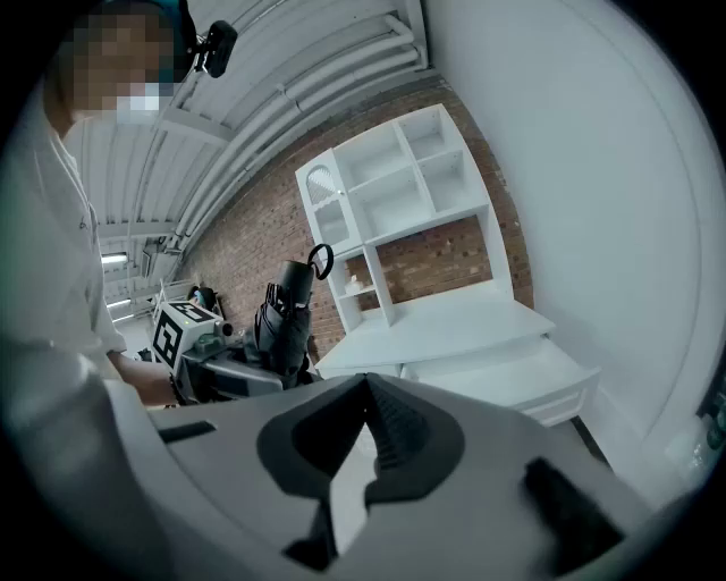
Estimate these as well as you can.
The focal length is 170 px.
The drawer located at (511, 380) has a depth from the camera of 42.6 cm.
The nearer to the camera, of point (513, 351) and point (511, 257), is point (513, 351).
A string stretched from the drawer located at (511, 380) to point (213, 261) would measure 326.0 cm.
